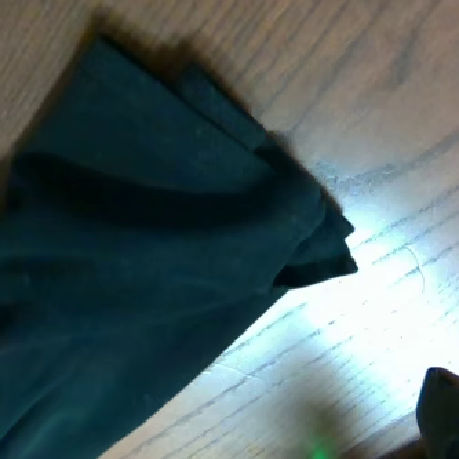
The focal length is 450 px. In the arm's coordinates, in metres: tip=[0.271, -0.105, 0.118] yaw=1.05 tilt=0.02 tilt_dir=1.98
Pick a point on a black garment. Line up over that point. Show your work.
Black garment: pixel (166, 223)
Spot straight below the gripper: (192, 217)
Gap right in the image ≈ -0.012 m
Gap up in the image ≈ -0.003 m
Image right, in the arm's axes = (cos(yaw), sin(yaw)) = (cos(1.05), sin(1.05)) = (0.498, 0.867)
Image up, in the arm's axes = (-sin(yaw), cos(yaw)) = (-0.867, 0.498)
Move = gap right * image right + gap up * image up = -0.012 * (0.498, 0.867) + (-0.003) * (-0.867, 0.498) = (-0.003, -0.012) m
Target = tip + move = (0.271, -0.105) + (-0.003, -0.012) = (0.268, -0.117) m
Length of the move = sqrt((-0.003)^2 + (-0.012)^2) = 0.012 m
Lined up already (within 0.02 m)? 0.012 < 0.02, so yes
